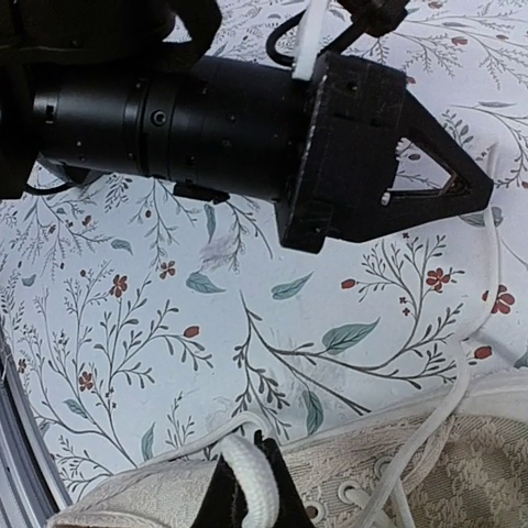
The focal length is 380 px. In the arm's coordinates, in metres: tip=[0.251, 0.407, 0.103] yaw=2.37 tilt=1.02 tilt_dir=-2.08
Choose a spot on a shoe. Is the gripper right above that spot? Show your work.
Shoe: pixel (510, 462)
Where the gripper would land: (298, 453)
Gap right in the picture ~ 0.079 m
Gap up in the picture ~ -0.017 m
Picture right, in the arm's axes = (cos(yaw), sin(yaw)) = (cos(2.37), sin(2.37)) = (-0.717, 0.697)
Picture up, in the arm's axes = (-sin(yaw), cos(yaw)) = (-0.697, -0.717)
Move = gap right * picture right + gap up * picture up = 0.079 * (-0.717, 0.697) + (-0.017) * (-0.697, -0.717) = (-0.045, 0.067) m
New position = tip + move = (0.251, 0.407) + (-0.045, 0.067) = (0.206, 0.474) m
Distance to move = sqrt((-0.045)**2 + 0.067**2) = 0.081 m
Lined up (within 0.02 m)? 0.081 >= 0.02, so no
